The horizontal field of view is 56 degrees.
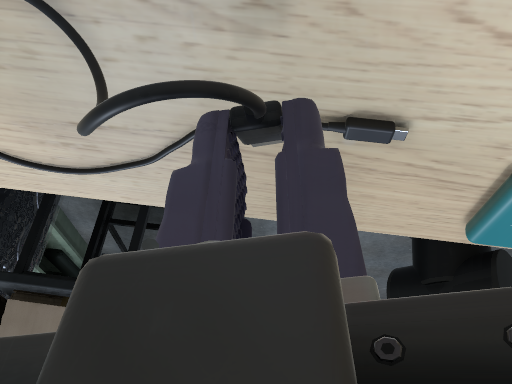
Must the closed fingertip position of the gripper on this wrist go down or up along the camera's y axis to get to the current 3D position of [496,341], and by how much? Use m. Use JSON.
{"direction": "down", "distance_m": 0.037}

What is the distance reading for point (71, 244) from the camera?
2704mm

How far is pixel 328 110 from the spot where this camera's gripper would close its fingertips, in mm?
86

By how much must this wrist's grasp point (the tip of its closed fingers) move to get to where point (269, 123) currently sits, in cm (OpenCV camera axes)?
(0.2, -0.4, -1.5)

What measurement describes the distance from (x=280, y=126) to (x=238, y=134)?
0.044 ft

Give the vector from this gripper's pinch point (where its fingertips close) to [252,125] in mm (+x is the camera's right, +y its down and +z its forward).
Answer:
(-3, -3, -14)

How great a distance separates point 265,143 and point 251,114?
0.04 m

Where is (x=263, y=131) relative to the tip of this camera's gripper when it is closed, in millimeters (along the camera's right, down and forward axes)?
(0, -2, -9)

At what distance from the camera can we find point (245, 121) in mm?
143

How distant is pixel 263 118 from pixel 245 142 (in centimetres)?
2.0

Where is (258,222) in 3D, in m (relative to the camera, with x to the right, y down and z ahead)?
(0.012, 0.150, 2.366)

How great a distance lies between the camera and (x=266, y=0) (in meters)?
0.18

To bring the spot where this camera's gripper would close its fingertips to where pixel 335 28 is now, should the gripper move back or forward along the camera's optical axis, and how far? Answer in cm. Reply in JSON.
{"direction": "forward", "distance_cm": 3.3}

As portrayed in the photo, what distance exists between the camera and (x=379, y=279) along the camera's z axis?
2.82 meters

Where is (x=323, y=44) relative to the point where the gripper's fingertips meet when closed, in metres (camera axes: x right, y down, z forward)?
(0.026, -0.044, 0.041)

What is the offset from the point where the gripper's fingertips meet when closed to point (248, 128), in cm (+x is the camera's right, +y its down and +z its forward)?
(-0.4, -0.2, -1.3)

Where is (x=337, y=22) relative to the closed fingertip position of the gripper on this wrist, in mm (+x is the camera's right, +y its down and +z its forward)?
(30, -50, 30)

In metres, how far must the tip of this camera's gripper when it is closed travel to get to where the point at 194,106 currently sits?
0.10

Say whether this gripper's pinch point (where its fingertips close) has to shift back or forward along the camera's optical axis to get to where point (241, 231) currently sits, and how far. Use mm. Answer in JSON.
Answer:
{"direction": "back", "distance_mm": 21}

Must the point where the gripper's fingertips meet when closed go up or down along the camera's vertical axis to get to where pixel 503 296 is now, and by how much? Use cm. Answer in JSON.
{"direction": "down", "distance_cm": 3.2}
